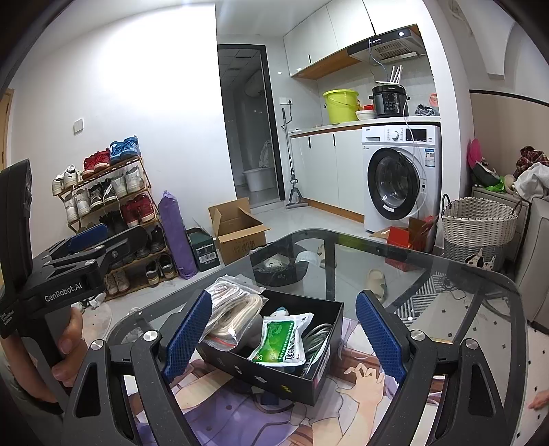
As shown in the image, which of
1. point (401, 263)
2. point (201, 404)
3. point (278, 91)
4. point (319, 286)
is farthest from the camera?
point (278, 91)

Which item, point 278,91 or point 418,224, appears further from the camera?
point 278,91

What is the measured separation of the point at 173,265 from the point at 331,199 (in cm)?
155.6

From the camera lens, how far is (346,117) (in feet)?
5.03

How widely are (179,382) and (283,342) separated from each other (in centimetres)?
16.9

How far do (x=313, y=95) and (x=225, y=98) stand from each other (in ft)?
3.77

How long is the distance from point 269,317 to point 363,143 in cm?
145.9

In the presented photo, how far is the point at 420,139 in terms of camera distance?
94.7 cm

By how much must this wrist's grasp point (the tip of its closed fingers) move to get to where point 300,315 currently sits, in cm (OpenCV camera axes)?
(1.9, 6.3, 12.6)

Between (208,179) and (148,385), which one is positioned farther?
(208,179)

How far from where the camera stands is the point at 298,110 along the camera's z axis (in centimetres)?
223.0

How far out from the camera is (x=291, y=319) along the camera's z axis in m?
0.25

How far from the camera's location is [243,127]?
235.6cm

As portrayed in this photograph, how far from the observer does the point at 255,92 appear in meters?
2.24

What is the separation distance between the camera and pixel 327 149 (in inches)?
72.63

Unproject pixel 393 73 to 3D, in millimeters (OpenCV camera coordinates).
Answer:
(798, -1201, 1031)

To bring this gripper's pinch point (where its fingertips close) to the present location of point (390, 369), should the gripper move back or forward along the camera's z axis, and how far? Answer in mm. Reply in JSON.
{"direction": "back", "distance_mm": 63}

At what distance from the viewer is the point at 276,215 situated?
223.7cm

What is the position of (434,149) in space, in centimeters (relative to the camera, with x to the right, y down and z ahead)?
(85.1, -50.0, 89.5)

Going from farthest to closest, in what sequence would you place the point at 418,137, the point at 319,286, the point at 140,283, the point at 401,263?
1. the point at 140,283
2. the point at 418,137
3. the point at 319,286
4. the point at 401,263

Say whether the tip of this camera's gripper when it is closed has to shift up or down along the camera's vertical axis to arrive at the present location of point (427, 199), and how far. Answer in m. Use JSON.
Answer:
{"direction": "up", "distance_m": 0.270}

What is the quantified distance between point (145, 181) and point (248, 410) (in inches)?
55.75

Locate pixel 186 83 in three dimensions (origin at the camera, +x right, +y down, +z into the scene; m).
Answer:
(-0.738, -1.162, 1.138)

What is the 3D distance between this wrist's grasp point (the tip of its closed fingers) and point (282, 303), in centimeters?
16.8

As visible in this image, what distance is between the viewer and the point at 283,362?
19.0 centimetres

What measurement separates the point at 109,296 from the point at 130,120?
1285 millimetres

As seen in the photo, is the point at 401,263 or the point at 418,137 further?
the point at 418,137
